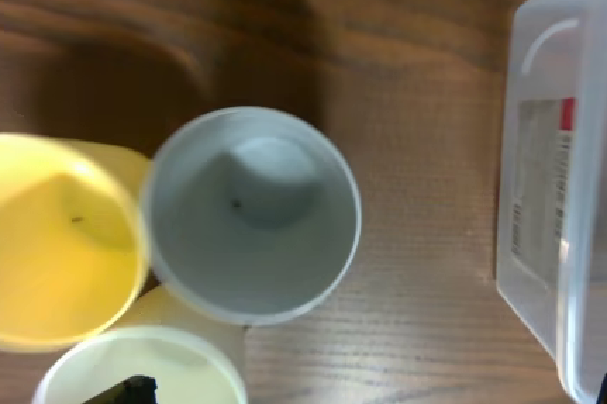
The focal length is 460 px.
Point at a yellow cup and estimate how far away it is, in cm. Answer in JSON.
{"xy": [31, 247], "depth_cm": 19.8}
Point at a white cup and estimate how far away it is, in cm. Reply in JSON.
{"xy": [249, 199], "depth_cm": 24.2}
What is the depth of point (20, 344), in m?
0.164
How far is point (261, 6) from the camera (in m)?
0.220
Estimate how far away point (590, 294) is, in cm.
28.6
